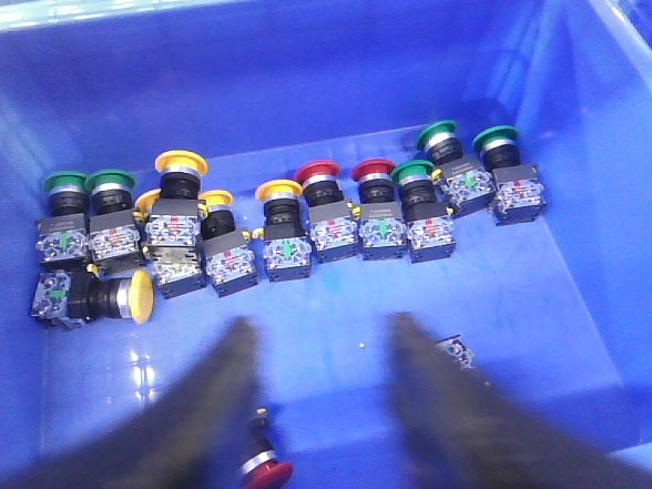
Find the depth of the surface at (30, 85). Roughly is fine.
Roughly 36 cm.

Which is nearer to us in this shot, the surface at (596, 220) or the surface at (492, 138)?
The surface at (596, 220).

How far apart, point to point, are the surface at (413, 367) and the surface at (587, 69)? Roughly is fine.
Roughly 33 cm.

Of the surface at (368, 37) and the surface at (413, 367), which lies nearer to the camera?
The surface at (413, 367).

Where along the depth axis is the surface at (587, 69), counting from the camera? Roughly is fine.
Roughly 36 cm.

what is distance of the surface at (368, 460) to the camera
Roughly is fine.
Roughly 37 cm.

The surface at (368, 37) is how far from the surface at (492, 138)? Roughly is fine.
Roughly 14 cm.

